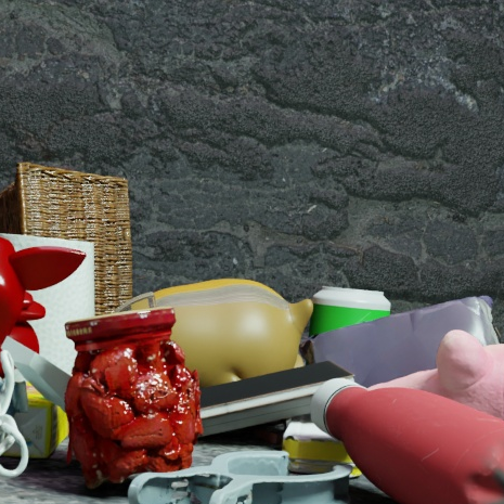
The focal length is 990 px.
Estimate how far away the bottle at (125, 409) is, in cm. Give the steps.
Edge pixels: (121, 312), (121, 482)
Actual span ≈ 10.9 cm
Span in pixels = 482 - 312 = 170 px
Depth = focal length * actual span / span in pixels = 990 * 10.9 / 170 = 63.5 cm
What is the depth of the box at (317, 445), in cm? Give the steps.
Edge pixels: (282, 448), (361, 473)
Actual span ≈ 7.1 cm
Span in pixels = sqrt((361 - 282)^2 + (473 - 448)^2) = 83 px
Depth = focal length * actual span / span in pixels = 990 * 7.1 / 83 = 84.7 cm
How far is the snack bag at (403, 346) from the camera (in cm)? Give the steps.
Edge pixels: (309, 358), (492, 308)
Actual span ≈ 19.5 cm
Span in pixels = sqrt((492 - 309)^2 + (358 - 308)^2) = 190 px
Depth = focal length * actual span / span in pixels = 990 * 19.5 / 190 = 101.6 cm
